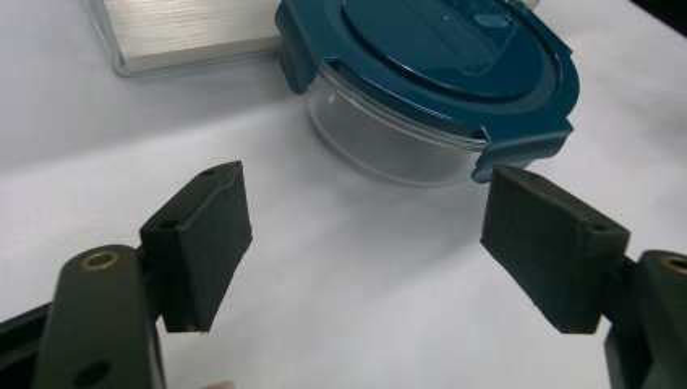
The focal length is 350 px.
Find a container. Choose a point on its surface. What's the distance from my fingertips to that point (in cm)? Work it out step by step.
Where the fingertips would meet: at (359, 179), depth ≈ 10.8 cm
Container: at (438, 80), depth ≈ 14.8 cm
Ahead = object depth - fingertip depth = 14.8 - 10.8 = 4.0 cm
Right of the fingertips ≈ 3.5 cm
Down from the fingertips ≈ -4.3 cm
Total distance = √(ahead² + right² + down²) = √(4.0² + 3.5² + (-4.3)²) = 6.8 cm
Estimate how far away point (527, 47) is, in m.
0.184
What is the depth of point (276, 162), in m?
0.187
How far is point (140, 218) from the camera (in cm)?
15.2
